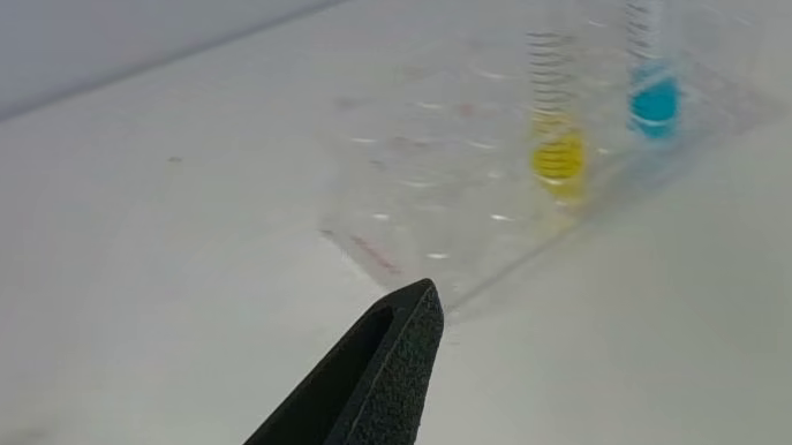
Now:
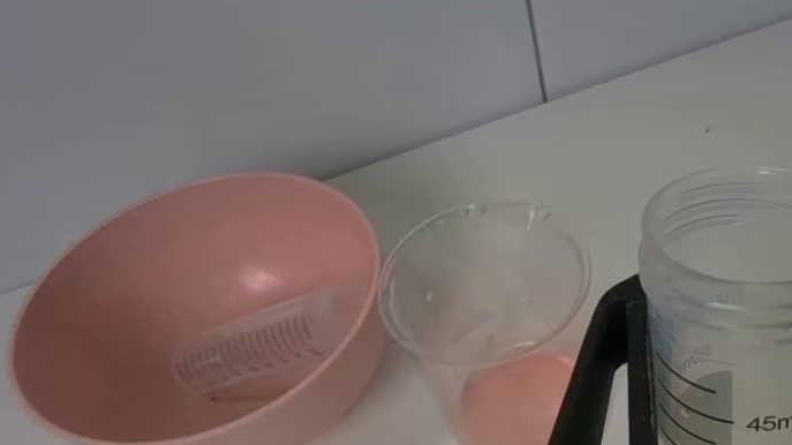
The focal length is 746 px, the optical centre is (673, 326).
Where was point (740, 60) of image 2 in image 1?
[218, 70]
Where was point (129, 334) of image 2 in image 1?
out of view
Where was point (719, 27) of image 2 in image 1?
[191, 32]
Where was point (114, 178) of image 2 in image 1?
out of view
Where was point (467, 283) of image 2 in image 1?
out of view
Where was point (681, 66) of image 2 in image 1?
[136, 83]
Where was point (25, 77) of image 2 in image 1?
out of view
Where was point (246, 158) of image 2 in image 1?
out of view
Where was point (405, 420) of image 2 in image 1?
out of view
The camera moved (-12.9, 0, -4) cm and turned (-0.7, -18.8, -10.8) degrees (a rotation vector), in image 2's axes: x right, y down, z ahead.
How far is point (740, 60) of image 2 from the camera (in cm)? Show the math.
Match in image 1: (218, 70)
Lens distortion: small
Without the rotation = (218, 70) rotated by (0.7, 18.8, 10.8) degrees = (552, 40)
Shift in x = 552 - 740 = -188 px
Pixels from centre = 552 - 673 = -121 px
Depth = (focal length × move right - pixels from centre × move ahead) / shift = (746 × (-12.9) - (-121) × (-4)) / (-188) = (-9623.4 - 484) / (-188) = -10107.4 / (-188) = 53.8 cm
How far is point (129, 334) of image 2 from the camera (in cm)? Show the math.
Match in image 1: out of view, so can't triangulate
Depth by eye ≈ 35.2 cm
